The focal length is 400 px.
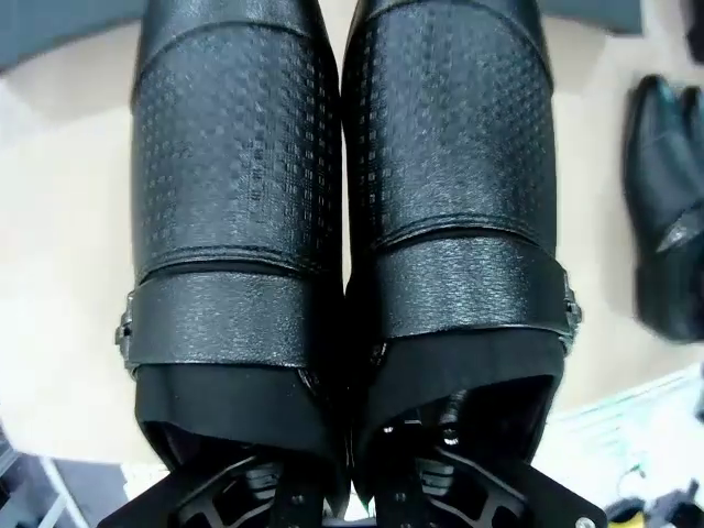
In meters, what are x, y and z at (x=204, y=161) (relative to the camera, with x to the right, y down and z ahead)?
(-0.038, -0.028, 0.095)

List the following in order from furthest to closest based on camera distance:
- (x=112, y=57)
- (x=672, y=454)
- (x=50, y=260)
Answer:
(x=672, y=454) > (x=50, y=260) > (x=112, y=57)

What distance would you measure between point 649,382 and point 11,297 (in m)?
0.718

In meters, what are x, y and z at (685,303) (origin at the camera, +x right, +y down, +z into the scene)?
(0.320, 0.031, 0.283)

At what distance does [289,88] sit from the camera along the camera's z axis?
0.101 meters

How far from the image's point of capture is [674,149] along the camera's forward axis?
11.04 inches

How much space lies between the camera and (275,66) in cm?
9.9

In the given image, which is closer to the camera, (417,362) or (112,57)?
(417,362)

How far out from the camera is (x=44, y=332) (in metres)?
0.298

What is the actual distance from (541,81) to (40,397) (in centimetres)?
47.2

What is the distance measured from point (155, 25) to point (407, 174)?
3.72 inches

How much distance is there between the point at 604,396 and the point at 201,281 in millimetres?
454

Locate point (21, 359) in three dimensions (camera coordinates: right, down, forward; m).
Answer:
(-0.335, 0.090, 0.298)

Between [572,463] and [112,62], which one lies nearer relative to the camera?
[112,62]

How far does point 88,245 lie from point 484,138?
1.062 feet

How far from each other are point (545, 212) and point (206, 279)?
0.094m

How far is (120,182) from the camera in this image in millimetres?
285

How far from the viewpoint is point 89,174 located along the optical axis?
11.00 inches

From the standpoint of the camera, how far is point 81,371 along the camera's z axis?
1.012ft

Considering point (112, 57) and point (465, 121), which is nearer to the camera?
point (465, 121)

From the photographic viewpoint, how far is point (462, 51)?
0.097 metres

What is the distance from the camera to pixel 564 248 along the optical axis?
33.7 cm

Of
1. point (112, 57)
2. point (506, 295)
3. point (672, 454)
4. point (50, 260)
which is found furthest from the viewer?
point (672, 454)
